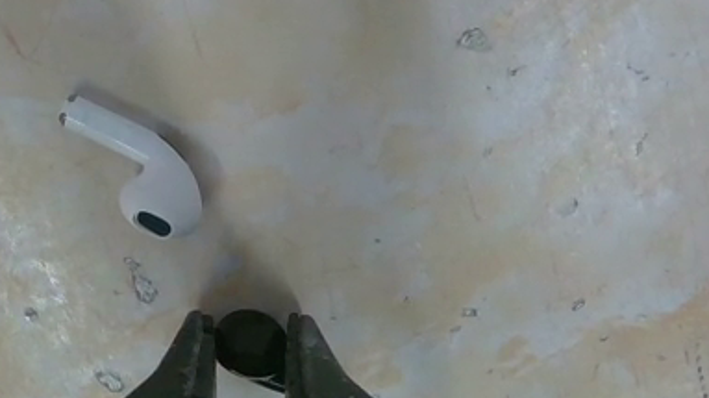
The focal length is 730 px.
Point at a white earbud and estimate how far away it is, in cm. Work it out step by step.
Location: (161, 199)
Opposite edges: (96, 103), (186, 233)
Span in the image = √((186 - 96)² + (233 - 103)²) = 158 px
True span ≈ 2.9 cm
Depth = focal length · true span / span in the image = 730 · 2.9 / 158 = 13.4 cm
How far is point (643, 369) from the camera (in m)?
0.153
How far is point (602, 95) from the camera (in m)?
0.132
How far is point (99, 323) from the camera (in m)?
0.153
